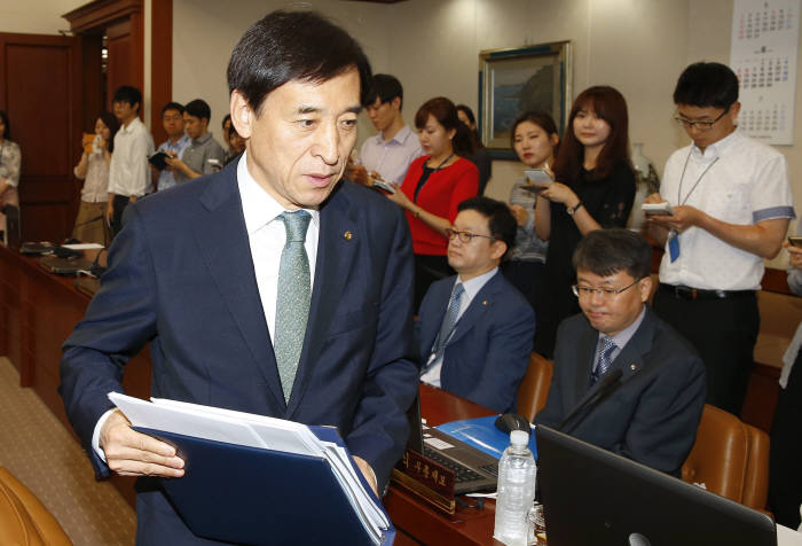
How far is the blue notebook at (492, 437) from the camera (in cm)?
213.1
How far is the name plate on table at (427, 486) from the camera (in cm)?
171.9
